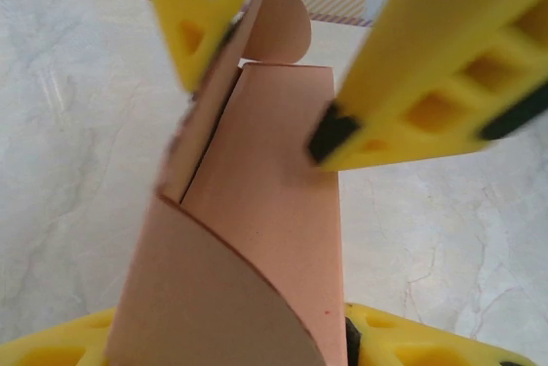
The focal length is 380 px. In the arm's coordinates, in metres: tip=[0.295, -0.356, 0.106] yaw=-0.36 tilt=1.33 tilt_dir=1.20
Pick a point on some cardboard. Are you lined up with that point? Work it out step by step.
Cardboard: pixel (228, 322)
Where the gripper would land if lowered vertically: (238, 324)
Gap right in the image ~ -0.002 m
Gap up in the image ~ -0.014 m
Image right, in the arm's axes = (cos(yaw), sin(yaw)) = (cos(-0.36), sin(-0.36)) = (0.936, -0.352)
Image up, in the arm's axes = (-sin(yaw), cos(yaw)) = (0.352, 0.936)
Move = gap right * image right + gap up * image up = -0.002 * (0.936, -0.352) + (-0.014) * (0.352, 0.936) = (-0.007, -0.012) m
New position = tip + move = (0.295, -0.356) + (-0.007, -0.012) = (0.288, -0.368) m
Length of the move = sqrt((-0.007)**2 + (-0.012)**2) = 0.014 m
Lined up (within 0.02 m)? 0.014 < 0.02, so yes
